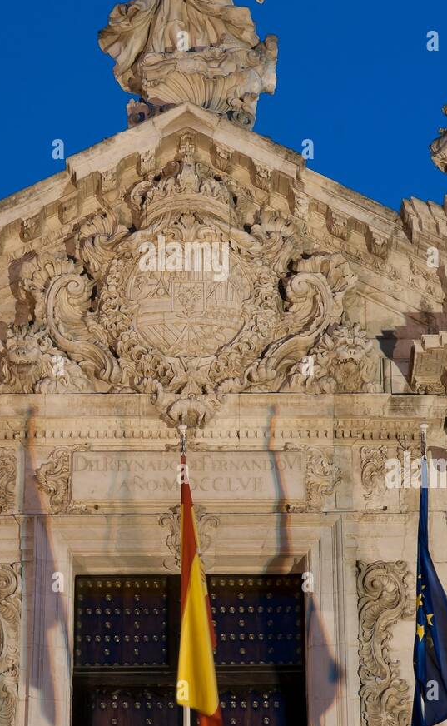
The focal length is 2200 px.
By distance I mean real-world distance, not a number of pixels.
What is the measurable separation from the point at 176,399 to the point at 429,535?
2431 millimetres

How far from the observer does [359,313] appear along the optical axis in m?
19.5

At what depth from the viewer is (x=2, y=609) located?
18.3 m

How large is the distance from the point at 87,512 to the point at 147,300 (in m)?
1.93

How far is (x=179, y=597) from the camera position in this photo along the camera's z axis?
1881 cm

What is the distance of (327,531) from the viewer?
18616 millimetres

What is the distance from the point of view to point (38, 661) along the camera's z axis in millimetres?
18182

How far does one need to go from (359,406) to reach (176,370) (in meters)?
1.59

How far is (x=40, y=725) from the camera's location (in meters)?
17.9

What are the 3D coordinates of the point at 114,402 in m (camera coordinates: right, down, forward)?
(-0.93, 0.34, 18.88)

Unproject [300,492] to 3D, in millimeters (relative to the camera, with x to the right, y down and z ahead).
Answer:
(646, 1092, 18649)

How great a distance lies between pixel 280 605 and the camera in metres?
18.9

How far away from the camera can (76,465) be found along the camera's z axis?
1873cm

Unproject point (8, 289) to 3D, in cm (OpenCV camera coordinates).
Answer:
(-191, -66, 1957)

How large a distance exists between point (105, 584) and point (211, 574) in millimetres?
918

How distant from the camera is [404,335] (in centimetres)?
1946

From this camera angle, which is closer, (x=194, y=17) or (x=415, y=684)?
(x=415, y=684)

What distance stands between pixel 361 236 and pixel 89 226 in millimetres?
2420

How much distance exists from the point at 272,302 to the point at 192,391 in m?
1.10
